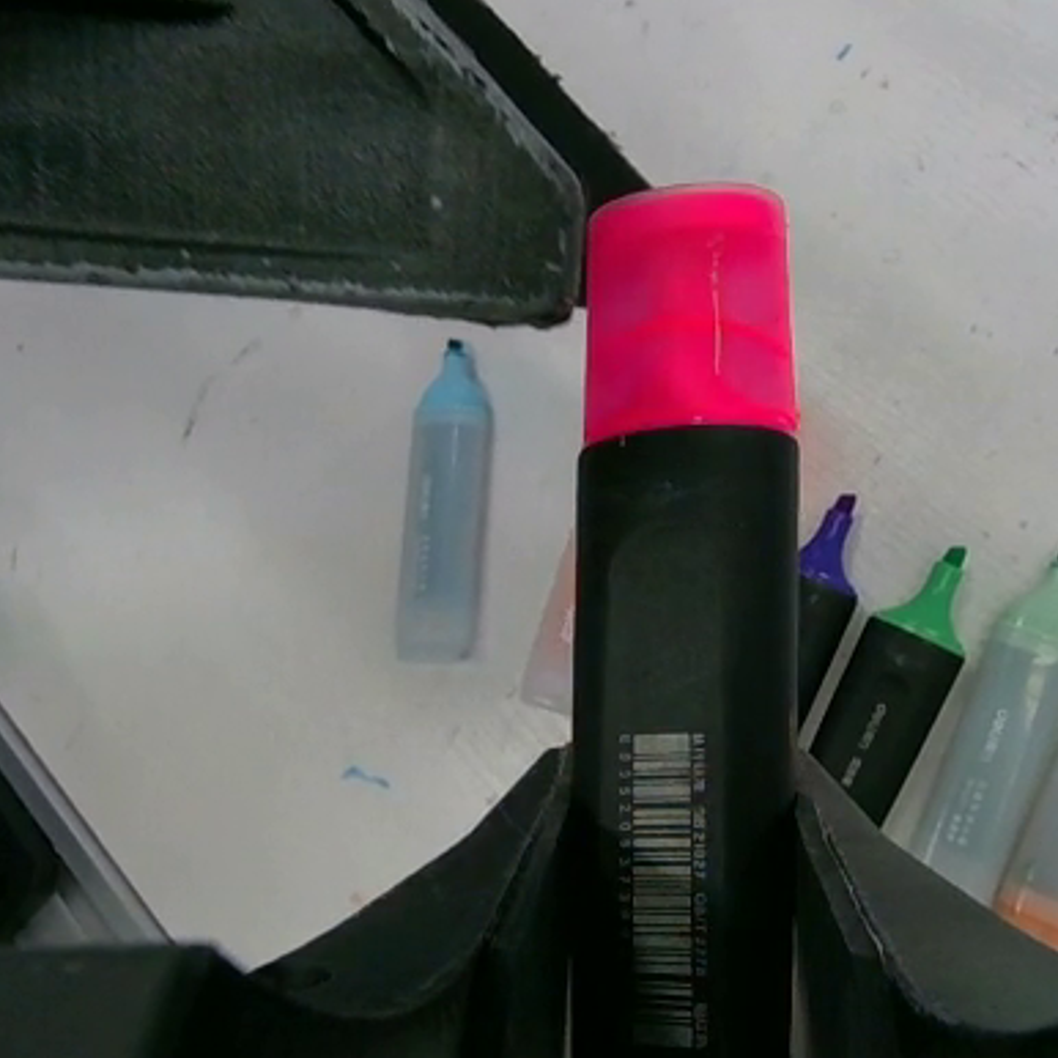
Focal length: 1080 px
**How broad is the pink cap seen at <689, 261> (m)? Number only.**
0.024

**between the pink cap seen at <689, 261> and the blue cap seen at <823, 552> which is further from camera**
blue cap

